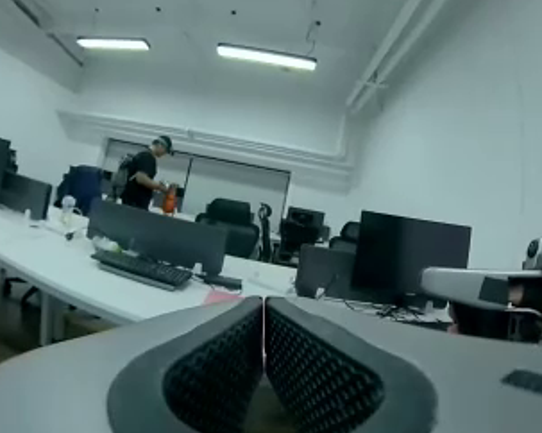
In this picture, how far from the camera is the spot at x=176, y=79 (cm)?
407.4 centimeters
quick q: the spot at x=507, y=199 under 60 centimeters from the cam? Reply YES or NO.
NO
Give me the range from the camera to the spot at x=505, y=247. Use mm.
1197 millimeters
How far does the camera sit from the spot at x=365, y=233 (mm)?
1222 millimeters
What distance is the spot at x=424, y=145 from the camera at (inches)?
86.5 inches
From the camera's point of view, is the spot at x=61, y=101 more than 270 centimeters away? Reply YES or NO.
YES
